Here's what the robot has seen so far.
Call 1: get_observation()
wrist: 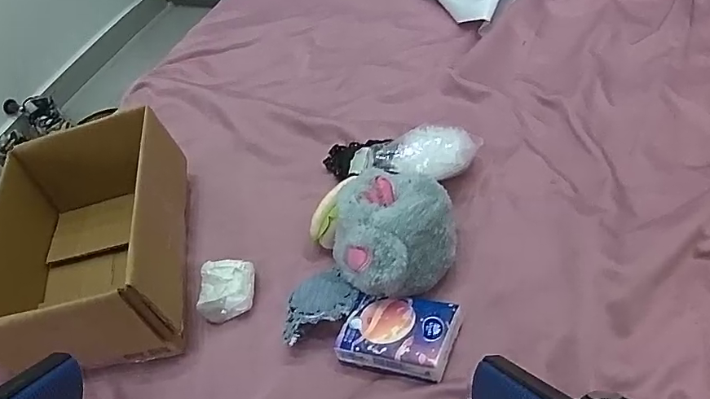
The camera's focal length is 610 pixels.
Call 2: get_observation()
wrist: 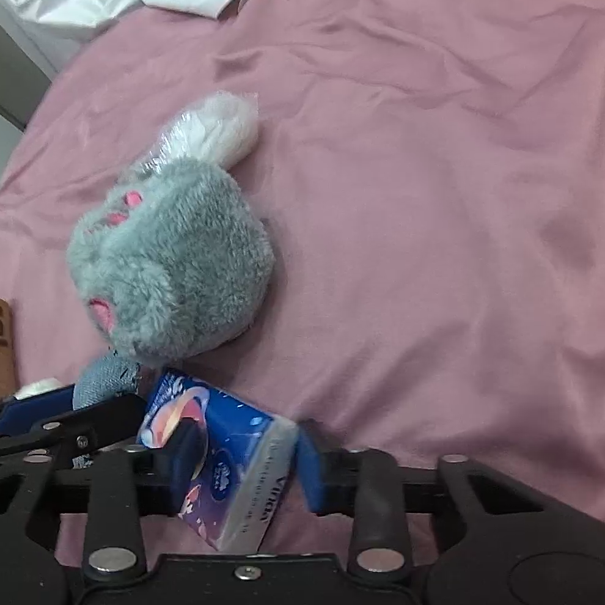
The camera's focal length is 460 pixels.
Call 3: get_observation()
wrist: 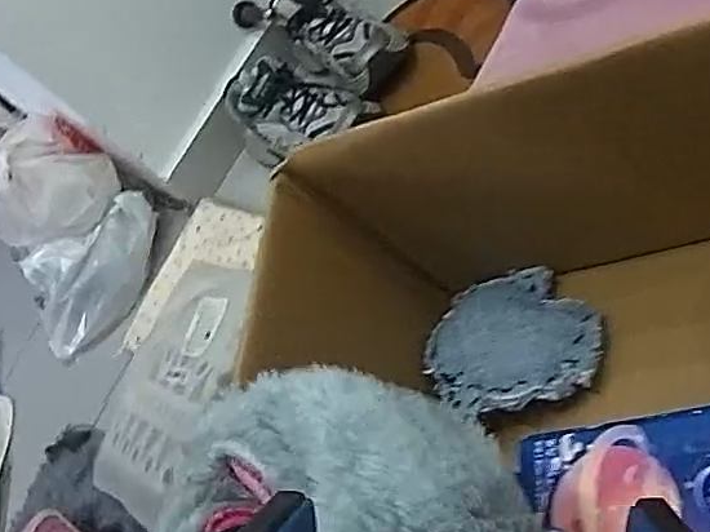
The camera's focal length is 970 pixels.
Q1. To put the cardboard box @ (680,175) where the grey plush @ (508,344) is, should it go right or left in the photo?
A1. left

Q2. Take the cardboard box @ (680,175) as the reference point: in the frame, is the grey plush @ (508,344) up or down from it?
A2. down

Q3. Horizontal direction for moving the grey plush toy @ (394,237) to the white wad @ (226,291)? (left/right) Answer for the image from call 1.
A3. left

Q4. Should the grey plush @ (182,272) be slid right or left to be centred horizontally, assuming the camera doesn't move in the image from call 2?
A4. right

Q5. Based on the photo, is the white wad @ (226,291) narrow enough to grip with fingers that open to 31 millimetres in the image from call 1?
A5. No.

